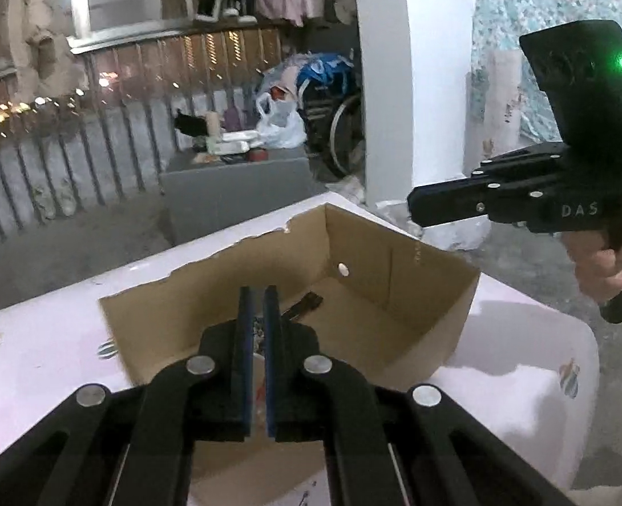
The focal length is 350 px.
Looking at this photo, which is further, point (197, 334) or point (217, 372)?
point (197, 334)

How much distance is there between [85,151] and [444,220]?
2.270 metres

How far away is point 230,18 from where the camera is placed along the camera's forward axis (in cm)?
152.3

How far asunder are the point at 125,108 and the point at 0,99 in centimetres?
84.2

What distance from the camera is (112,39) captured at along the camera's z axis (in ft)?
5.141

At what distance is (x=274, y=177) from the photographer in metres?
1.212

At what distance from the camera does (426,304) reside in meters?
0.362

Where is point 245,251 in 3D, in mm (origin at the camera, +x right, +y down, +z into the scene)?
(-73, -2, 387)

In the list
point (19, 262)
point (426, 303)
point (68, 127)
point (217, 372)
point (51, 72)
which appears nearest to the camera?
point (217, 372)

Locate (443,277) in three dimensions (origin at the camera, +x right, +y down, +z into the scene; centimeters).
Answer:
(13.2, 2.7, 33.0)

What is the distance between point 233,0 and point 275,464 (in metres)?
1.950

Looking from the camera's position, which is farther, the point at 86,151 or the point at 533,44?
the point at 86,151

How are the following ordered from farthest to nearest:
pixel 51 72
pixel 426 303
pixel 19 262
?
pixel 19 262, pixel 51 72, pixel 426 303

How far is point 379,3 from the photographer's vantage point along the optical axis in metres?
1.140

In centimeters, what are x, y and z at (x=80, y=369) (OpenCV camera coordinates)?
(-27.4, 15.3, 34.5)

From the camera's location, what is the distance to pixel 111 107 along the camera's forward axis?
179.0cm

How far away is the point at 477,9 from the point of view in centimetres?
128.6

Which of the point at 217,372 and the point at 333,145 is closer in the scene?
the point at 217,372

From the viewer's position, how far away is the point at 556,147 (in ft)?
0.625

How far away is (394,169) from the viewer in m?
1.483

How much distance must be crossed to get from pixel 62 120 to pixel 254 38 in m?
1.437

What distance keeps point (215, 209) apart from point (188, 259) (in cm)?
74.5

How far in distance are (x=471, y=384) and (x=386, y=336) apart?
0.117m
